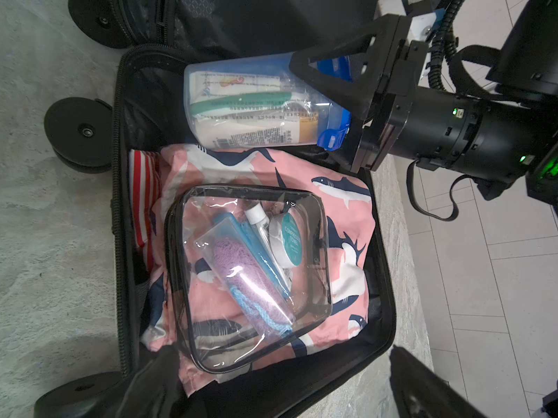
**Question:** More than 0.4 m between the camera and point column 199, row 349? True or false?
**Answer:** false

